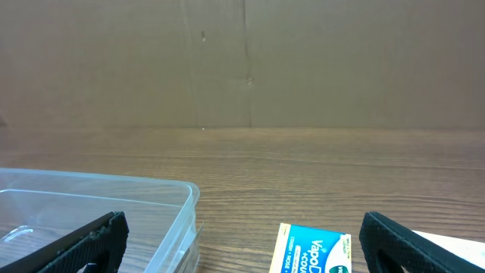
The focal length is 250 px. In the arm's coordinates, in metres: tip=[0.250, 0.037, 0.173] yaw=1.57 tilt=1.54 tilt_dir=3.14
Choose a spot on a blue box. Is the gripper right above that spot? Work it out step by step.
Blue box: pixel (311, 250)
Spot straight below the gripper: below the image
Offset right in the image ≈ 0.066 m
Offset up in the image ≈ 0.113 m
Image right, in the arm's axes = (cos(yaw), sin(yaw)) = (cos(1.57), sin(1.57)) = (0.001, 1.000)
Image up, in the arm's axes = (-sin(yaw), cos(yaw)) = (-1.000, 0.001)
Move = offset right · image right + offset up · image up = 0.066 · (0.001, 1.000) + 0.113 · (-1.000, 0.001) = (-0.113, 0.066) m
Target = tip + move = (0.250, 0.037) + (-0.113, 0.066) = (0.137, 0.103) m
Distance to move = √((-0.113)² + 0.066²) = 0.131 m
Lined up (within 0.02 m)? 0.131 ≥ 0.02, so no
